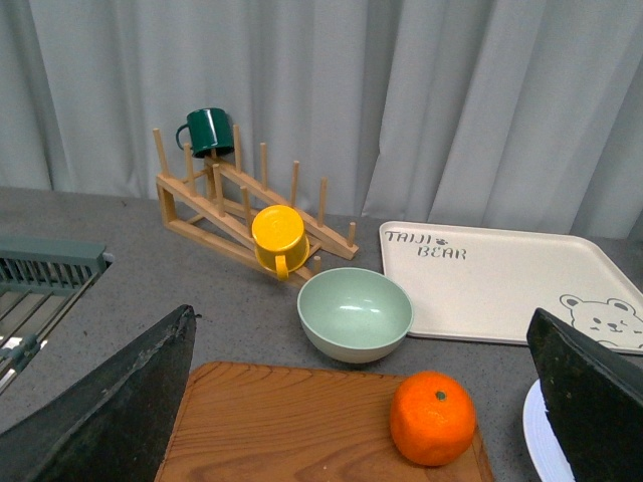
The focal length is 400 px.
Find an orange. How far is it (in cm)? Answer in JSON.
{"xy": [432, 421], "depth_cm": 32.9}
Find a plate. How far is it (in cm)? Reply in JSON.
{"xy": [548, 457], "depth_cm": 35.7}
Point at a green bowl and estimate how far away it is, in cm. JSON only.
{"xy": [356, 315], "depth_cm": 51.8}
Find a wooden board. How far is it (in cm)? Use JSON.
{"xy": [255, 422], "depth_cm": 38.4}
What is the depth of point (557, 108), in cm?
63.3
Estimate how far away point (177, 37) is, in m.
0.620
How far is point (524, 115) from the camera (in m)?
0.647
